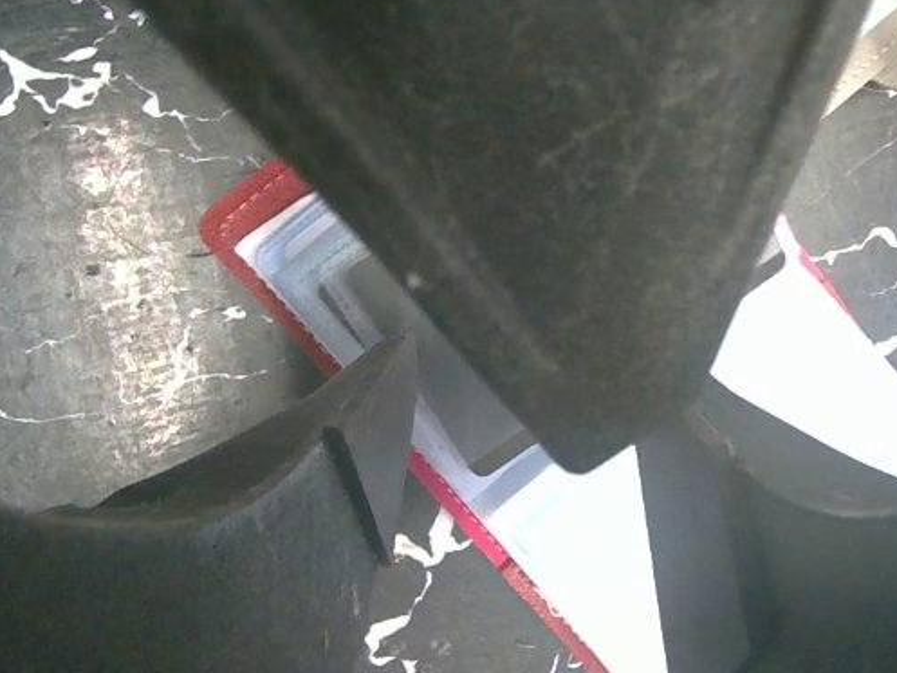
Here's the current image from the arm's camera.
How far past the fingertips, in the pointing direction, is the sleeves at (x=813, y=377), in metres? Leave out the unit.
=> 0.018
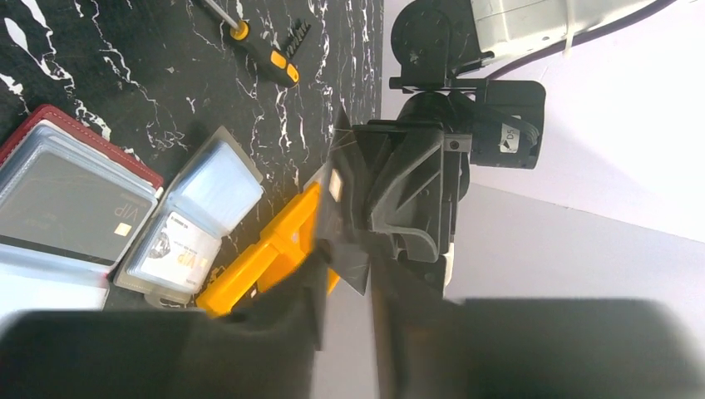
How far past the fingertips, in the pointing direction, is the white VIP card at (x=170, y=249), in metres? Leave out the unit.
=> 0.090
